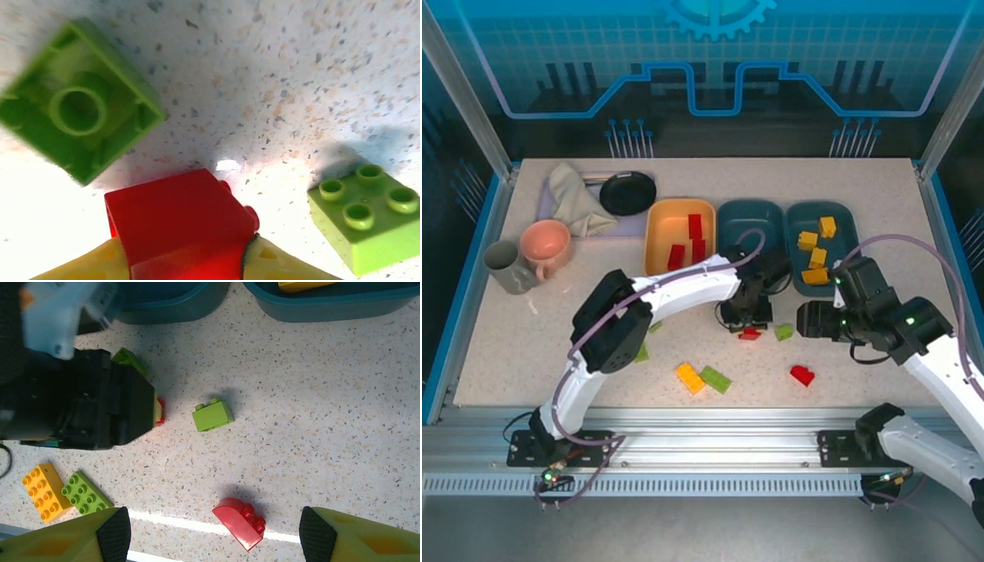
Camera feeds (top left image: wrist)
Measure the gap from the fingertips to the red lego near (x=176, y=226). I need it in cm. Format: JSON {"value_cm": 1.5}
